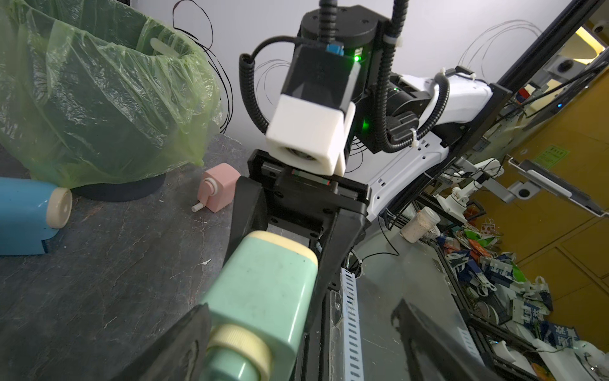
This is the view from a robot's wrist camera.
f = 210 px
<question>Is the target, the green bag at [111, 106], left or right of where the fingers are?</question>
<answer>Left.</answer>
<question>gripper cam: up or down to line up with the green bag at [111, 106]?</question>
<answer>Up.</answer>
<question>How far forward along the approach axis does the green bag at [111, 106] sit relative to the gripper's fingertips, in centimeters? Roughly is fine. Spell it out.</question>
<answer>Nineteen centimetres.</answer>
